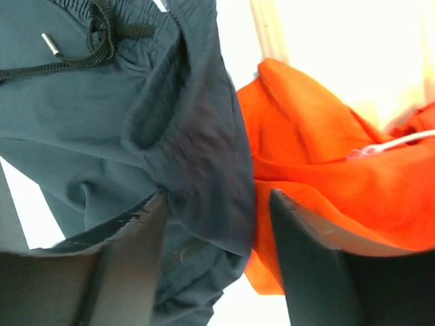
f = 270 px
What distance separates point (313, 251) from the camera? 82mm.
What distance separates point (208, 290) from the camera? 237mm.
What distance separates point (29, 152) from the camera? 201mm.
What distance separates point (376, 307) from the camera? 55mm.
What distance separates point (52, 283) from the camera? 52mm.
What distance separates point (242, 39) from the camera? 280mm.
